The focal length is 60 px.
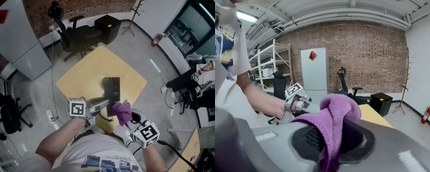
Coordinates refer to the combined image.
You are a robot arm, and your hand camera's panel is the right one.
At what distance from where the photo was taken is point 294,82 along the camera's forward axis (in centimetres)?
217.4

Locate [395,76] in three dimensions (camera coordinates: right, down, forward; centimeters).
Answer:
(208.2, -26.5, 118.0)

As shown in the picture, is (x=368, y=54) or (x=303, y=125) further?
(x=368, y=54)

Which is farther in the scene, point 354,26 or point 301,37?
point 301,37

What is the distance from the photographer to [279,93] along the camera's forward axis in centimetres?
130.0

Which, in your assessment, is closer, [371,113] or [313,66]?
[371,113]

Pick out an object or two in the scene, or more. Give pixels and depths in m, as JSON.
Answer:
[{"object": "red sign", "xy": [312, 55], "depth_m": 1.157}, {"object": "cabinet", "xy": [315, 76], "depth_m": 1.259}]

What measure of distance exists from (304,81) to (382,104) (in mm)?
1634

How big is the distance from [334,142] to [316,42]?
201.3 centimetres

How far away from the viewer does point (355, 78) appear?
159.4 cm

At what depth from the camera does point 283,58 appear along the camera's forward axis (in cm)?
200.4

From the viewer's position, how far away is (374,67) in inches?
52.89

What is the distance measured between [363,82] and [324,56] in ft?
4.098

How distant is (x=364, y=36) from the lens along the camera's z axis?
1.203 metres

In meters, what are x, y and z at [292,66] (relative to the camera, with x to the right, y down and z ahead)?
(-0.983, -0.614, 2.027)

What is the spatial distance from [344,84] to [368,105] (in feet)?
1.893

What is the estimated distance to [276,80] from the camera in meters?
1.356

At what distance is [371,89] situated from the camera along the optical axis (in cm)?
152.3
